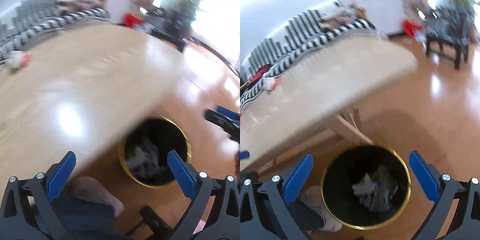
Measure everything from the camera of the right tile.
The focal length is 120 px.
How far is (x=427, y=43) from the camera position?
37.11 inches

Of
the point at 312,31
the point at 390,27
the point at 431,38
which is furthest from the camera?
the point at 390,27

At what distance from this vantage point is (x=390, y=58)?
9.38 inches

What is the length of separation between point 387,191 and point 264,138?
17.11 inches

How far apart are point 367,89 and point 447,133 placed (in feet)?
1.934

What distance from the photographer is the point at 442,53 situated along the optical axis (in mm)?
860

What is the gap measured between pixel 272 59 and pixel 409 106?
162.8cm

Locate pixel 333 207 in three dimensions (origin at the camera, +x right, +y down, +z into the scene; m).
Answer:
(-0.078, 0.254, 0.267)

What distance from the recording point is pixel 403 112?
0.697 meters

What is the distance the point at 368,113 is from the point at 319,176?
493 mm

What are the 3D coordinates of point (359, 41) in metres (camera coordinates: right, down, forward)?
(-0.003, -0.320, 0.412)

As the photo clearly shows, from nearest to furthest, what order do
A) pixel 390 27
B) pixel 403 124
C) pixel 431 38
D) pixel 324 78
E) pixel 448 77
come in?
pixel 324 78 → pixel 403 124 → pixel 448 77 → pixel 431 38 → pixel 390 27

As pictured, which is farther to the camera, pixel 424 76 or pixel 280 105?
pixel 424 76

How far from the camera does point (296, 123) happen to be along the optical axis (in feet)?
0.644

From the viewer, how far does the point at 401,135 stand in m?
0.609

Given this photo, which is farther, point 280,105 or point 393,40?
point 393,40

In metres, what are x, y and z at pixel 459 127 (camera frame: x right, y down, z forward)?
(0.580, 0.042, 0.512)

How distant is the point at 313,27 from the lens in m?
1.034

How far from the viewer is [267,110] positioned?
309mm

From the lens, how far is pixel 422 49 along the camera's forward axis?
1167 millimetres

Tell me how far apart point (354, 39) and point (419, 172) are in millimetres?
592

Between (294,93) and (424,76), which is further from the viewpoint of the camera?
(424,76)

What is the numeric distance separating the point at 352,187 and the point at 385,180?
0.139 meters
